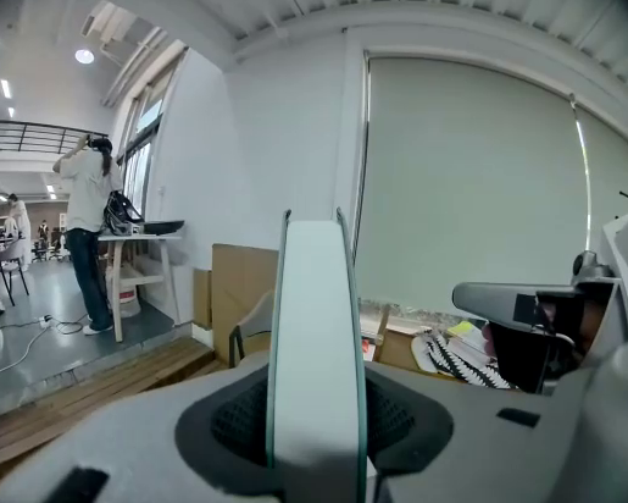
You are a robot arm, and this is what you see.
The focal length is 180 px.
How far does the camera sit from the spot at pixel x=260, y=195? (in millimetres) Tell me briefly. I'd estimate 1114 mm.
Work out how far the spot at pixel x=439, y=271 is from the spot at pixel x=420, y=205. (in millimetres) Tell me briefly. My estimate is 394 mm.
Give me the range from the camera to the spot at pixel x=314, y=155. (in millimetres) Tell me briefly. Close to 999 mm.
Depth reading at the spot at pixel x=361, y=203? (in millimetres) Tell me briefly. The camera is 1081 mm from the spot at pixel x=361, y=203.
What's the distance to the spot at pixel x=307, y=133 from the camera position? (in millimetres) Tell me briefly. Looks like 1005 mm.
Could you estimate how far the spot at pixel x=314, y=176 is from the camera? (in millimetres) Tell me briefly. I'd say 1003 mm.
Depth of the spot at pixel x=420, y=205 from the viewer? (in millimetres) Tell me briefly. That's 966 mm.
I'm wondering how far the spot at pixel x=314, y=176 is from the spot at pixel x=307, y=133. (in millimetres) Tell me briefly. Around 278 mm, point to point.
